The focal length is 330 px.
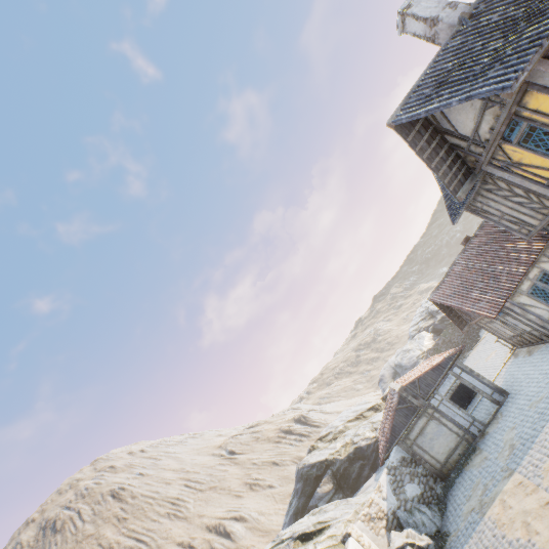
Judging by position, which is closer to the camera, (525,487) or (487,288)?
(525,487)

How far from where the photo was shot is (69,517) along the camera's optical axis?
58095mm

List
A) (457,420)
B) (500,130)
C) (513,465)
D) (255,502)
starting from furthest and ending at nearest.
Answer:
(255,502), (457,420), (513,465), (500,130)

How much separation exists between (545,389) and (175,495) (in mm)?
58487

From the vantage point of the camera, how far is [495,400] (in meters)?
17.1

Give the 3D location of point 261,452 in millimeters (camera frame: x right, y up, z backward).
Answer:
(-2293, -32690, -58278)

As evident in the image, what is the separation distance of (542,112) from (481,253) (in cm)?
1225

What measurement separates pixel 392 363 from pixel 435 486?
27.4 meters

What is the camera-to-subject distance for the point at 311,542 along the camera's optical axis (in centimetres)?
1571

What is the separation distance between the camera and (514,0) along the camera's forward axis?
387 inches

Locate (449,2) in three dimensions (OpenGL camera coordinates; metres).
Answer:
(6.08, 9.39, -11.86)

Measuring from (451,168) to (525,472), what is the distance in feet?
36.6

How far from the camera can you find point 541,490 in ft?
32.7

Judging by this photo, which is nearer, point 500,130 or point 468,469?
point 500,130

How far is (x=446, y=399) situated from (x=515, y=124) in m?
14.2

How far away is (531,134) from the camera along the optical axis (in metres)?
9.42

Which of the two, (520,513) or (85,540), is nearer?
(520,513)

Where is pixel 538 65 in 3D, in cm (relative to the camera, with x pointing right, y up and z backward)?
(625, 492, -799)

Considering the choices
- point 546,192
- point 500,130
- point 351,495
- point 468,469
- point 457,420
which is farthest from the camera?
point 351,495

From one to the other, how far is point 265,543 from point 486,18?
155ft

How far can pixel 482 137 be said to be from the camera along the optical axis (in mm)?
10503

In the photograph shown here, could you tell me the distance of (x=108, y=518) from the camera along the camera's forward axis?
5390 cm

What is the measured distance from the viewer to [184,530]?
44635 millimetres
